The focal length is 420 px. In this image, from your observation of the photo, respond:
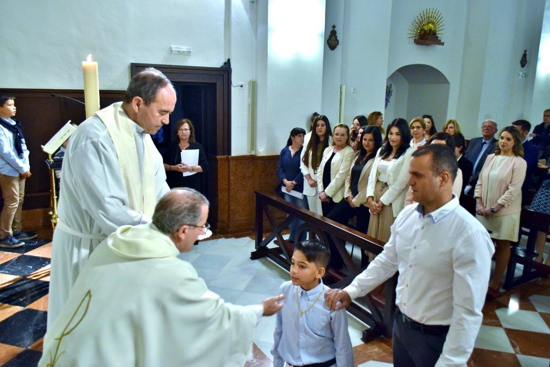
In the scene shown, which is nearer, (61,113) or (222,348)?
(222,348)

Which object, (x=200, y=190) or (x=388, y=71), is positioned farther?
(x=388, y=71)

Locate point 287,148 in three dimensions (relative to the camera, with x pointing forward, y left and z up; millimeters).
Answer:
(5383, -154, 445)

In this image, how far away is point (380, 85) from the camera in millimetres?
7281

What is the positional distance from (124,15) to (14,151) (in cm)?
209

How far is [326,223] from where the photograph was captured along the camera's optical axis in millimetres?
3611

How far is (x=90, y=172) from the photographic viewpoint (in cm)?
195

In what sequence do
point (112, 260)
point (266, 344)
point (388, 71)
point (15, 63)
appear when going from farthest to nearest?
1. point (388, 71)
2. point (15, 63)
3. point (266, 344)
4. point (112, 260)

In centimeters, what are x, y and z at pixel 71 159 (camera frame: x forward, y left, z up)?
(203, 98, 12)

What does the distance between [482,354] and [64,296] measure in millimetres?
2783

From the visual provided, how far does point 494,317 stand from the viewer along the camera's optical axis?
357 cm

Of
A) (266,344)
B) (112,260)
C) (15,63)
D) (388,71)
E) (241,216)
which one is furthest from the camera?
(388,71)

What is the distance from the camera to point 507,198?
393 centimetres

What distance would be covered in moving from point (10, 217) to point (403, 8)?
721 centimetres

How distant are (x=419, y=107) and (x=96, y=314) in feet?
30.0

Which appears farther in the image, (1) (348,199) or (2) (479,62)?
(2) (479,62)

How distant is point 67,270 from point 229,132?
397cm

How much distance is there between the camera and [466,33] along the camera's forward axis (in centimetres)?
842

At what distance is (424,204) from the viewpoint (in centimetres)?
174

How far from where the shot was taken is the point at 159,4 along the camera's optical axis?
5363 mm

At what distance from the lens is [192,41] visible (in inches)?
221

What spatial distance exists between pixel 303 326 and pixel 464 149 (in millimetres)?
3417

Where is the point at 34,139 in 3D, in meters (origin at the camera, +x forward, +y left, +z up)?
(5.25, 2.99, 0.54)
